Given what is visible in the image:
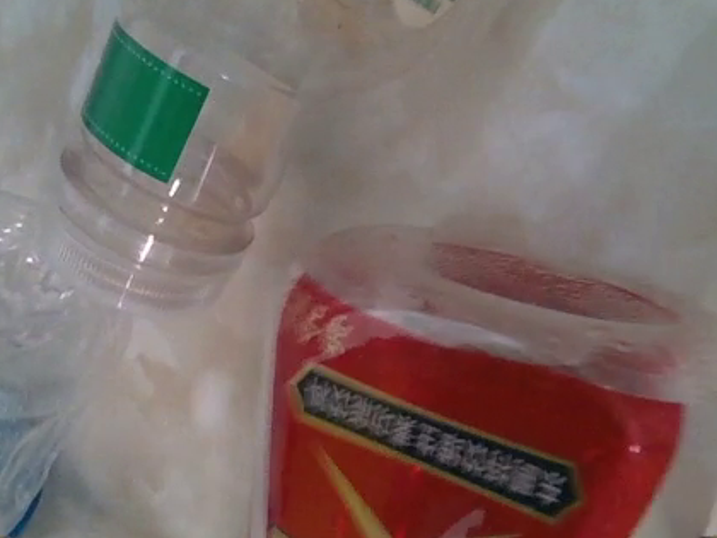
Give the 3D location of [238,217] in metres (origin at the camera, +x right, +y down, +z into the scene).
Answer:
(-0.024, -0.010, 0.133)

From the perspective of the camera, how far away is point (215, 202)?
0.126 metres

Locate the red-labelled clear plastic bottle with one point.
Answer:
[489,480]

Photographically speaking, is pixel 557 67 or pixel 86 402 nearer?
pixel 557 67

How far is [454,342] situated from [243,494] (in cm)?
11.8

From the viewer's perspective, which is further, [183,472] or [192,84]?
[183,472]

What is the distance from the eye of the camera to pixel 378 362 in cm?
8.3

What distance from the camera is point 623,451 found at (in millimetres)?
73

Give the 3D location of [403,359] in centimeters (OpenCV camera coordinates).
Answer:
(0.6, 1.1, 8.2)

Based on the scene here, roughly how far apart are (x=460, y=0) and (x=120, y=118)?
0.071 metres

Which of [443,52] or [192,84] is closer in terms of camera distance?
[192,84]

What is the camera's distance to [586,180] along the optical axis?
0.434 feet

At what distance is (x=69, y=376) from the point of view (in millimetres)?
165

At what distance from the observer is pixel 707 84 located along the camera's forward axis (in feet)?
0.400

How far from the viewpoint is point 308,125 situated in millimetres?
157

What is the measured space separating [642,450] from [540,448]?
11mm

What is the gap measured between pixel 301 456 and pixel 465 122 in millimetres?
81

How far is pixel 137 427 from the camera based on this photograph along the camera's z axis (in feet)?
0.627
